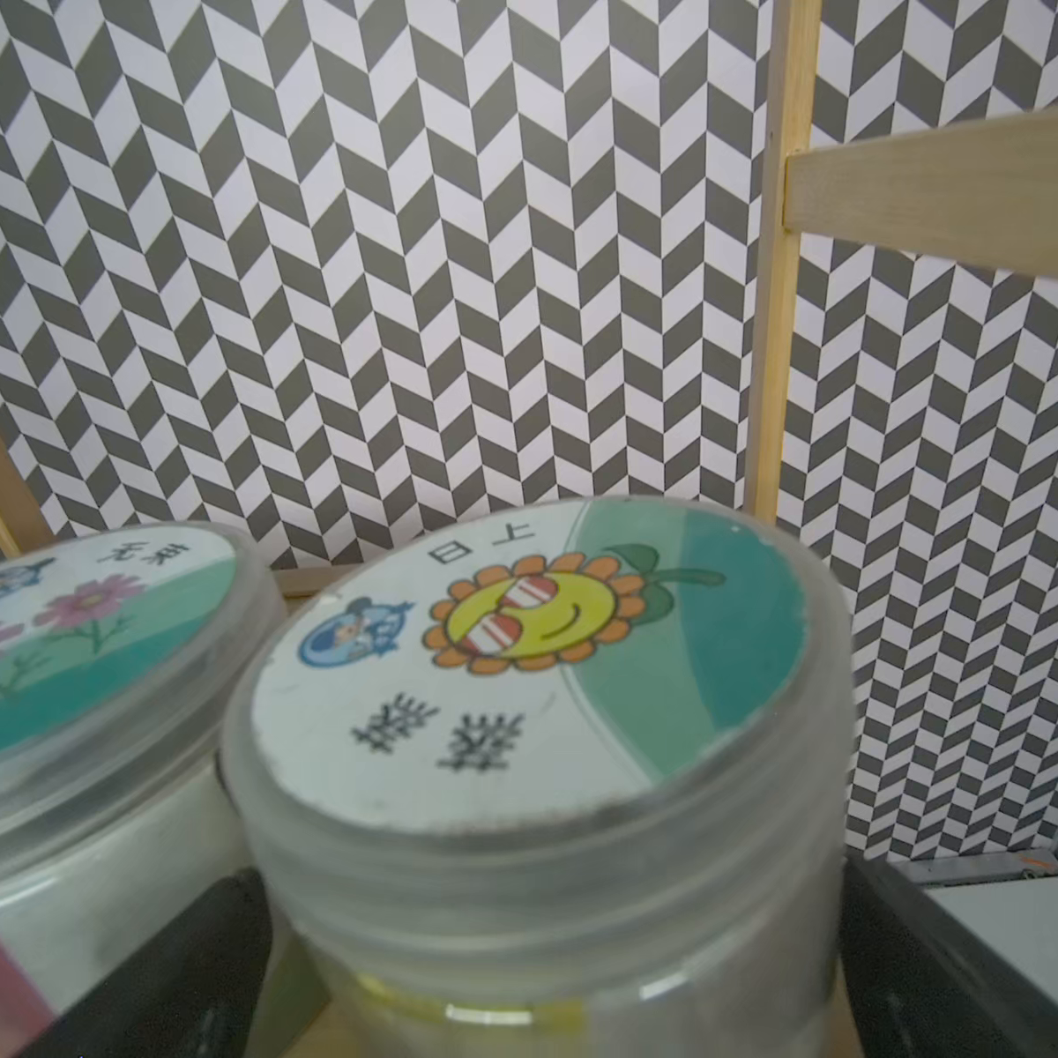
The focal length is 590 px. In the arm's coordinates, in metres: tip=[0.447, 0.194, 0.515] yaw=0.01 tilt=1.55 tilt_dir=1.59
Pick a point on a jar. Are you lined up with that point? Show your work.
Jar: pixel (537, 734)
Spot straight below the gripper: (512, 889)
Gap right in the image ≈ 0.008 m
Gap up in the image ≈ -0.010 m, after correcting for the viewing angle (in raw pixels, the point is above the landing spot)
Image right, in the arm's axes = (cos(yaw), sin(yaw)) = (cos(0.01), sin(0.01)) = (1.000, 0.010)
Image up, in the arm's axes = (-sin(yaw), cos(yaw)) = (-0.010, 1.000)
Move = gap right * image right + gap up * image up = 0.008 * (1.000, 0.010) + (-0.010) * (-0.010, 1.000) = (0.008, -0.010) m
New position = tip + move = (0.447, 0.194) + (0.008, -0.010) = (0.455, 0.184) m
Length of the move = sqrt(0.008^2 + (-0.010)^2) = 0.013 m
Lined up (within 0.02 m)? 0.013 < 0.02, so yes
